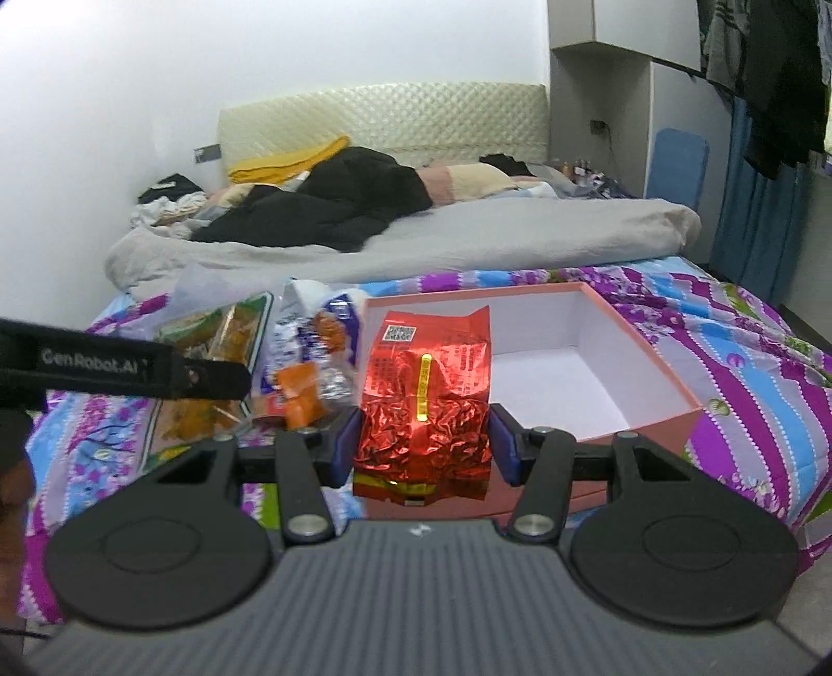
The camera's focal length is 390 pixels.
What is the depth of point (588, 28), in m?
1.303
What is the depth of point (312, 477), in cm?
7.2
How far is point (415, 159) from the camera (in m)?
1.914
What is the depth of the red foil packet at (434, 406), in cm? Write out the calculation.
Real size ≈ 4.6 cm
Endpoints: (360, 406), (488, 406)
Apparent size = 488 - 360 = 128 px
Distance = focal length × real size / apparent size = 390 × 4.6 / 128 = 14.0 cm
